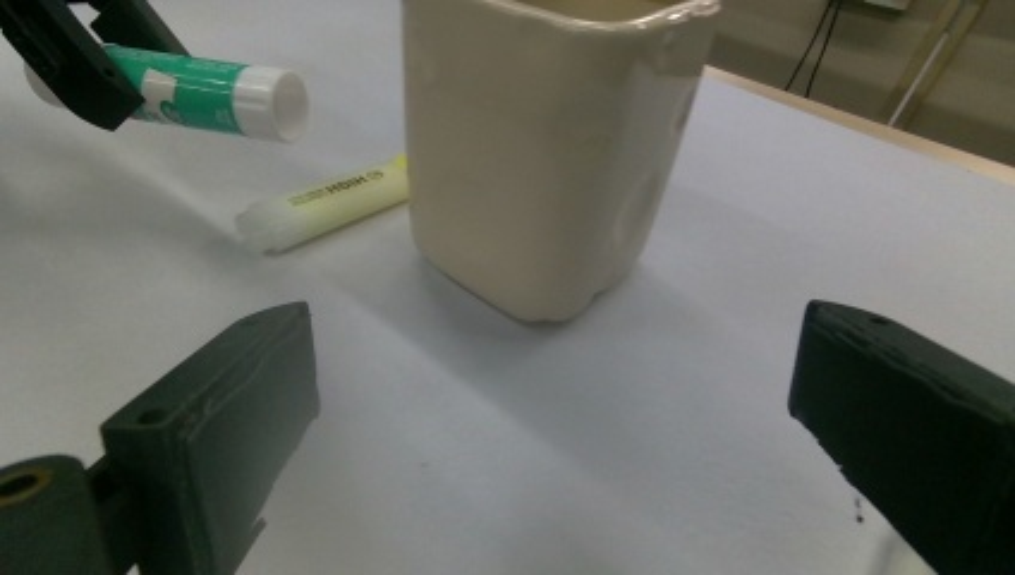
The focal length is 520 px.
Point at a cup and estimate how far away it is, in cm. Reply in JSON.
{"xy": [544, 144], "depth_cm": 14.3}
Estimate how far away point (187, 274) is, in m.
0.204
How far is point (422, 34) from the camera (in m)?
0.152
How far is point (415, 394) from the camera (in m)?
0.171
